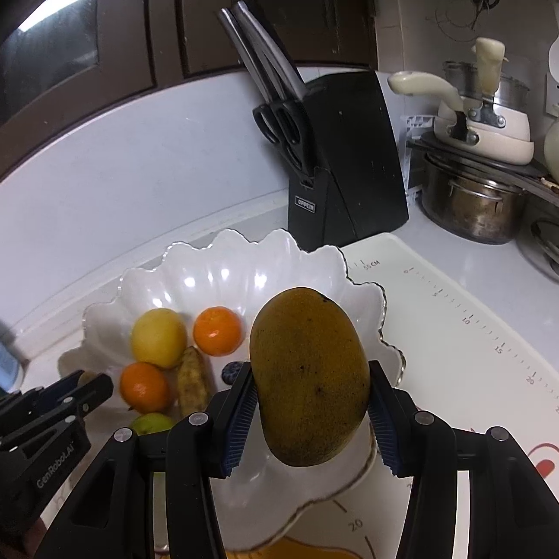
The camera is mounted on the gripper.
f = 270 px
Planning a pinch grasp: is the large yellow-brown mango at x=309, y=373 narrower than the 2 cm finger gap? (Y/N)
N
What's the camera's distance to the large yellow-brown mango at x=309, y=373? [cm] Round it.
9 cm
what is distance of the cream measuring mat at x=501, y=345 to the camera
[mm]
219 mm
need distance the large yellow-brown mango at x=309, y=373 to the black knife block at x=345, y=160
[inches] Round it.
10 in
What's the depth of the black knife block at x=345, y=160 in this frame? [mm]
258 mm
